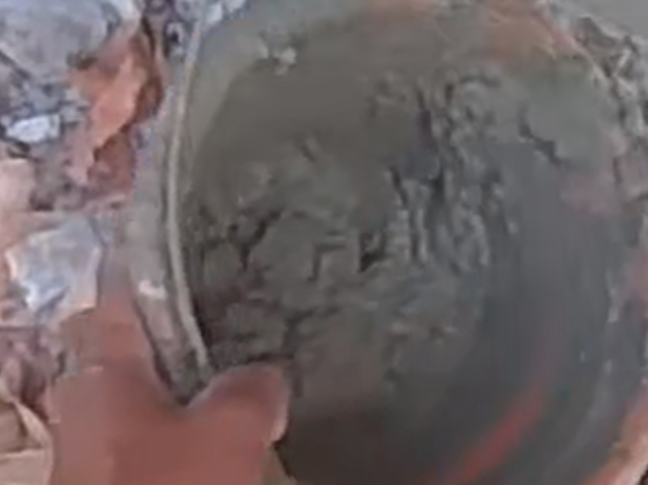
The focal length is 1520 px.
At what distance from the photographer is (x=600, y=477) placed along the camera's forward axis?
0.681 meters

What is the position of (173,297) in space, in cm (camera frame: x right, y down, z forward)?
(-5.5, 2.1, 58.7)

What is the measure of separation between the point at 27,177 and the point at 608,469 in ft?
1.238

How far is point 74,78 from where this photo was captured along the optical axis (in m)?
0.896

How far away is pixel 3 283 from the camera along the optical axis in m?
0.859

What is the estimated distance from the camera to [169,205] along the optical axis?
590mm

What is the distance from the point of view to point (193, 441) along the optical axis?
53.2cm

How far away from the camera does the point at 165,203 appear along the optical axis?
59.1cm

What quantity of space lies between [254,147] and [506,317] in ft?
0.501

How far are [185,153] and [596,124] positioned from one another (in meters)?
0.204

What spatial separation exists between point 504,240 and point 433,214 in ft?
0.145

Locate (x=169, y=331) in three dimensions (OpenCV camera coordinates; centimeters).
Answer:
(-5.7, 3.4, 58.5)

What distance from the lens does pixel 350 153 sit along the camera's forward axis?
79.0 centimetres

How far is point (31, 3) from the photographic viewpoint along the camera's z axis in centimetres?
86.1

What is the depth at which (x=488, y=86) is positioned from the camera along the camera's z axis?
71.0cm

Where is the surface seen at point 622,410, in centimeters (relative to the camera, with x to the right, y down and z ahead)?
(13.7, 7.8, 69.3)
